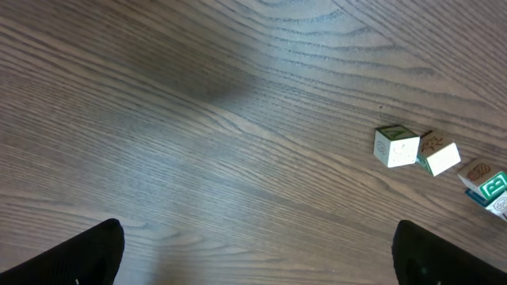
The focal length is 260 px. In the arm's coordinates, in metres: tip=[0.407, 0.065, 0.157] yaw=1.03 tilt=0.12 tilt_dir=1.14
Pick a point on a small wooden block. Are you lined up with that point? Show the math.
Small wooden block: pixel (481, 176)
Spot straight below the gripper: (232, 105)
Gap right in the picture ≈ 0.277 m
Gap up in the picture ≈ -0.084 m
Picture right, in the arm's axes = (cos(yaw), sin(yaw)) = (cos(1.03), sin(1.03)) = (0.515, 0.857)
Picture up, in the arm's axes = (-sin(yaw), cos(yaw)) = (-0.857, 0.515)
Move = gap right * picture right + gap up * picture up = 0.277 * (0.515, 0.857) + (-0.084) * (-0.857, 0.515) = (0.215, 0.194) m
Goal = tip + move = (0.407, 0.065) + (0.215, 0.194) = (0.622, 0.259) m
Length of the move = sqrt(0.215^2 + 0.194^2) = 0.290 m
Lined up (within 0.02 m)? 0.290 >= 0.02, so no
